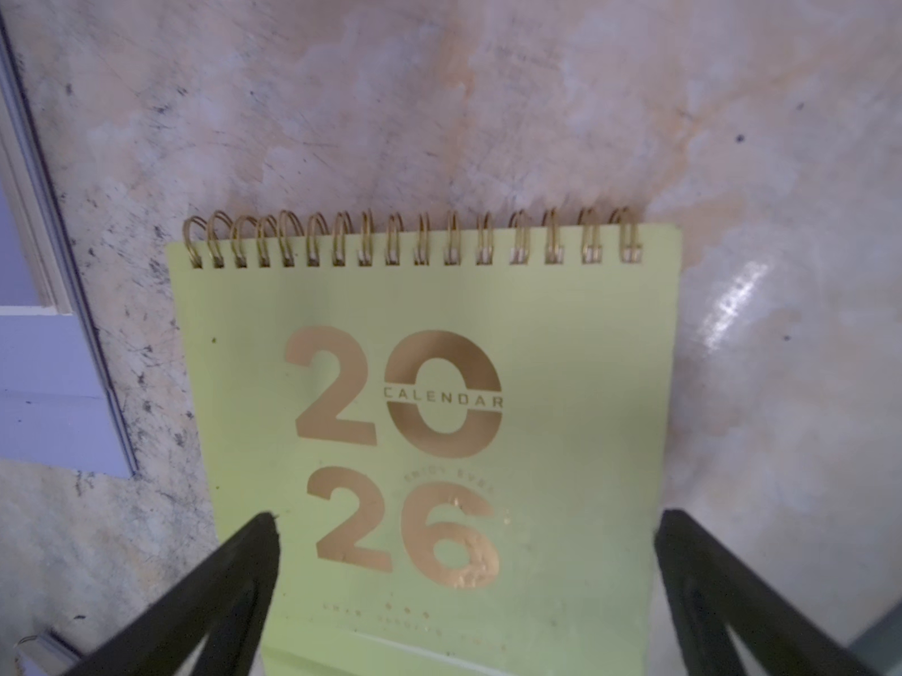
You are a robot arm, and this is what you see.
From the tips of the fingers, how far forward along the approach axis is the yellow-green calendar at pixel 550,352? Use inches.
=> About 0.9 in.
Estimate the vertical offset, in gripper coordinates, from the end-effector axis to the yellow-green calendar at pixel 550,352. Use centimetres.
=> It's 3.9 cm up in the gripper's frame.
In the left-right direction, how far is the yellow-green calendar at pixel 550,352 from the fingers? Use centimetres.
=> It's 2.1 cm right.
